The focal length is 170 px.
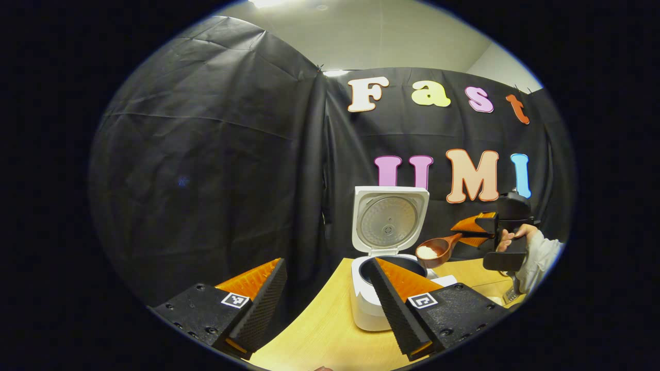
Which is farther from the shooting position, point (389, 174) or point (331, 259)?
point (331, 259)

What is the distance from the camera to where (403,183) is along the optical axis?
76.1 cm

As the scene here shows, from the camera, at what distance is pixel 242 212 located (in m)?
0.441

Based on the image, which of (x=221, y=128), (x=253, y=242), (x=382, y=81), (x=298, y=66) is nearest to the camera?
(x=221, y=128)

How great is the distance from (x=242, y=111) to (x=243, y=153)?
15.2 cm

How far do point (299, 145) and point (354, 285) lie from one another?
649mm

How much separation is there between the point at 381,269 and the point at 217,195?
426mm

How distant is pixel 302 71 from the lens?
27.70 inches

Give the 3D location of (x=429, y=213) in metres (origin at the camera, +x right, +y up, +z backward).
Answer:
(0.493, -0.137, -0.694)

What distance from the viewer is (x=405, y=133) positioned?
0.748m

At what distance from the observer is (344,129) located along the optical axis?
0.923 meters

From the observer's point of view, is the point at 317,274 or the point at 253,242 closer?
the point at 253,242

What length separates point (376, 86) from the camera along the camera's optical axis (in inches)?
32.45

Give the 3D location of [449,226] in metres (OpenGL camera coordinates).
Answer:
(0.602, -0.214, -0.639)

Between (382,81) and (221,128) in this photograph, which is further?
(382,81)

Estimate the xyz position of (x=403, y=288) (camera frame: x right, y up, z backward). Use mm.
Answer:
(50, -76, -83)

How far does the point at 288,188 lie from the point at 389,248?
17.89 inches

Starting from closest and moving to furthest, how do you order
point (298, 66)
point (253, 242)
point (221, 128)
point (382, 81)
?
point (221, 128)
point (253, 242)
point (298, 66)
point (382, 81)

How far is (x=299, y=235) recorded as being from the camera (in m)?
0.743

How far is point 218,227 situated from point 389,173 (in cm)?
77.0

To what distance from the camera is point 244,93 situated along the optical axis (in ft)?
1.287

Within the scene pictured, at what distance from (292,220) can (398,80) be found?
1.087 metres

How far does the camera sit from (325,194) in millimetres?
906
